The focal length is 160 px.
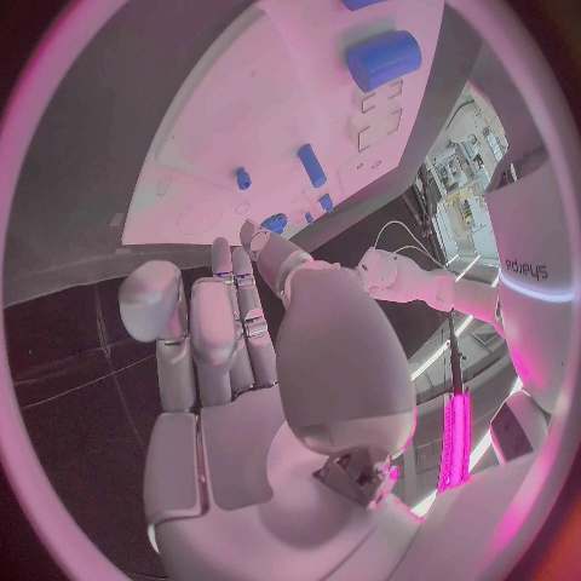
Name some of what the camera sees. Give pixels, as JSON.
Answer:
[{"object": "thick cylinder", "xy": [384, 57]}]

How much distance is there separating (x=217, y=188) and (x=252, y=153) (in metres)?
0.05

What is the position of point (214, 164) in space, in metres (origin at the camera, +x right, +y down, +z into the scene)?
(-0.066, -0.094, 0.127)

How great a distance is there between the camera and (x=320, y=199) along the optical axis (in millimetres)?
307

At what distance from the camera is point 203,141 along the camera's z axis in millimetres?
101

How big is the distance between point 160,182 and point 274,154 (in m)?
0.12

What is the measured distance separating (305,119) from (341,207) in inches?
13.61

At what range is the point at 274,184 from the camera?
206 millimetres

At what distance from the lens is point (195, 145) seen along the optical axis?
0.10 m

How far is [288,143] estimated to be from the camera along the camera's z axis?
0.493 ft

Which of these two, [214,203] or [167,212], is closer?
[167,212]

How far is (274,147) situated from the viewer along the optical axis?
5.74 inches

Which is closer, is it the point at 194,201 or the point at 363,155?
the point at 194,201

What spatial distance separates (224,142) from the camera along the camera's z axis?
113 millimetres

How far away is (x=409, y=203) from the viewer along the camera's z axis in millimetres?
643

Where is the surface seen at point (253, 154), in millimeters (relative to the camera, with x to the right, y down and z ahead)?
(-32, -110, 142)

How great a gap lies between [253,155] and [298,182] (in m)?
0.10

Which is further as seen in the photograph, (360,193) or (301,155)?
(360,193)
